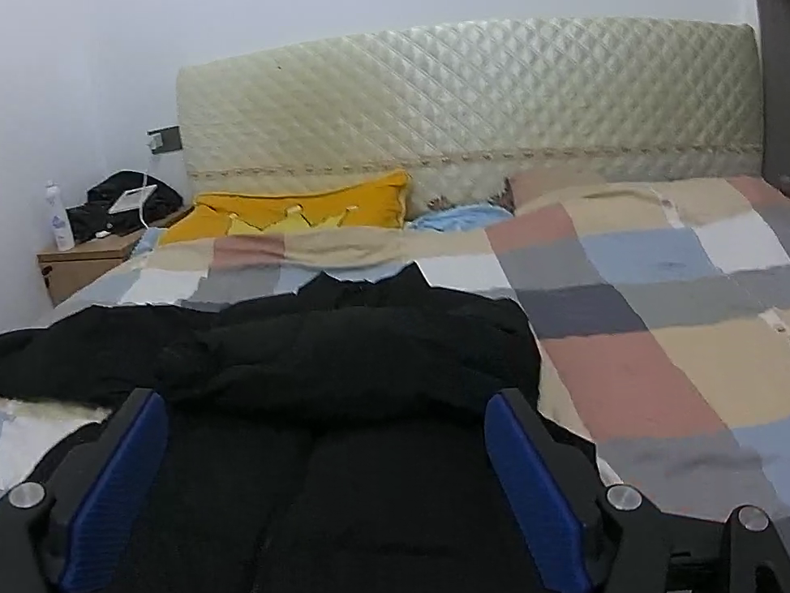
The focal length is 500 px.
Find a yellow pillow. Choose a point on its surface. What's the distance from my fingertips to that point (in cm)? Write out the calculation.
Where the fingertips would meet: at (330, 398), depth: about 12.9 cm
Yellow pillow: at (377, 201), depth: about 121.1 cm
Forward = object depth - fingertip depth = 121.1 - 12.9 = 108.2 cm
Right of the fingertips: about 12.3 cm
Down from the fingertips: about -18.1 cm
Straight-line distance = sqrt(forward^2 + right^2 + down^2) = sqrt(108.2^2 + 12.3^2 + (-18.1)^2) = 110.4 cm
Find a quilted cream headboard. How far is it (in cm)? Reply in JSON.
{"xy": [467, 102], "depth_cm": 122.6}
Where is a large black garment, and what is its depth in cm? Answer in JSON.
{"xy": [328, 582], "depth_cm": 31.6}
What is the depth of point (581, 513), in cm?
6.8
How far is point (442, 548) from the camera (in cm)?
32.8
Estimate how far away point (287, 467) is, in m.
0.453
